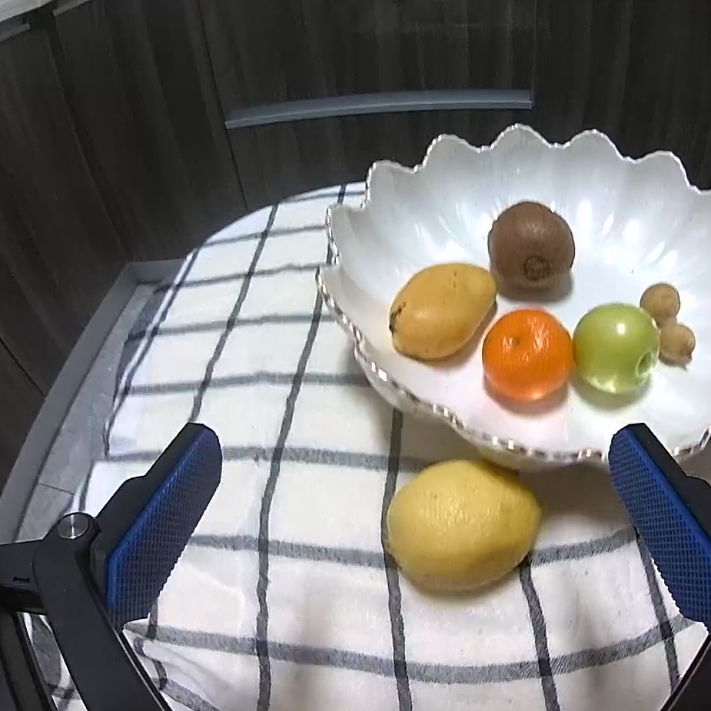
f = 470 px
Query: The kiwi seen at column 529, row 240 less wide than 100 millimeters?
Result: yes
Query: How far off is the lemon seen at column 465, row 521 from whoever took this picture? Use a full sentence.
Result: Measured from the camera, the lemon seen at column 465, row 521 is 155 millimeters away.
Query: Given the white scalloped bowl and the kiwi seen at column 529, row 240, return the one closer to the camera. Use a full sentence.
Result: In the comparison between the white scalloped bowl and the kiwi seen at column 529, row 240, the closer to the camera is the kiwi.
